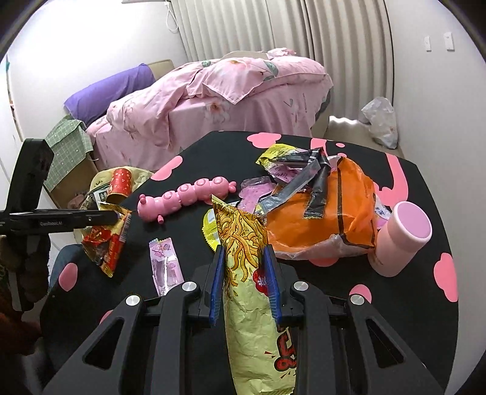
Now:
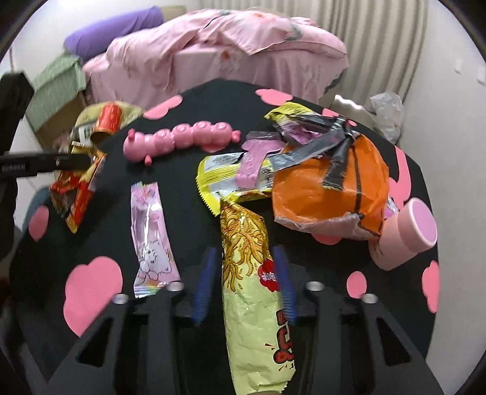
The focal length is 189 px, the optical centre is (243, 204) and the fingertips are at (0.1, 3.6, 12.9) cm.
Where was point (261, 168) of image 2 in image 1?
[255, 212]
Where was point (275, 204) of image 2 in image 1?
[270, 241]
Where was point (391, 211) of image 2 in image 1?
[385, 220]
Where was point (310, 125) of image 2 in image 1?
[292, 163]
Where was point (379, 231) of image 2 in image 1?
[372, 243]
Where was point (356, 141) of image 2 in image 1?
[339, 165]
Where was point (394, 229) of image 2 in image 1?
[386, 237]
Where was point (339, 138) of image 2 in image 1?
[316, 169]
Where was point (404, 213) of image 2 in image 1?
[391, 219]
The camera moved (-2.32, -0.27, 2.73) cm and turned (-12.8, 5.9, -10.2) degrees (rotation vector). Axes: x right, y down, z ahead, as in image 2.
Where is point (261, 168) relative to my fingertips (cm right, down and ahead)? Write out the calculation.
Match in image 1: (255, 212)
Lens distortion: small
With the camera's turn undone = (255, 212) rotated by (12.8, -5.9, 10.2) degrees = (238, 170)
Parallax in x = 238 − 261 = -23 px
Pixels from centre = 238 − 243 = -5 px
Depth = (focal length × move right − pixels from centre × move ahead) / parallax = (189 × (-2.32) − (-5) × 2.73) / (-23) = (-438.48 − (-13.65)) / (-23) = -424.83 / (-23) = 18.5 cm
Right of the camera = (x − centre x) × depth / focal length = (261 − 243) × 18.5 / 189 = 1.8 cm
Down from the camera = (y − centre y) × depth / focal length = (168 − 204) × 18.5 / 189 = -3.5 cm
From the fingertips = (right, down, depth) − fingertips = (1.8, -3.5, 18.5) − (0.1, 3.6, 12.9) = (1.7, -7.1, 5.6) cm
Is that point where the fingertips would close? no
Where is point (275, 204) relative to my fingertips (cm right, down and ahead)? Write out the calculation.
Match in image 1: (270, 241)
Lens distortion: small
With the camera's turn undone = (270, 241) rotated by (12.8, -5.9, 10.2) degrees = (247, 201)
Parallax in x = 247 − 275 = -28 px
Pixels from centre = 247 − 243 = 4 px
Depth = (focal length × move right − pixels from centre × move ahead) / parallax = (189 × (-2.32) − 4 × 2.73) / (-28) = (-438.48 − 10.92) / (-28) = -449.4 / (-28) = 16.1 cm
Right of the camera = (x − centre x) × depth / focal length = (275 − 243) × 16.1 / 189 = 2.7 cm
Down from the camera = (y − centre y) × depth / focal length = (204 − 204) × 16.1 / 189 = 0.0 cm
From the fingertips = (right, down, depth) − fingertips = (2.7, 0.0, 16.1) − (0.1, 3.6, 12.9) = (2.6, -3.6, 3.2) cm
Is that point where the fingertips would close? no
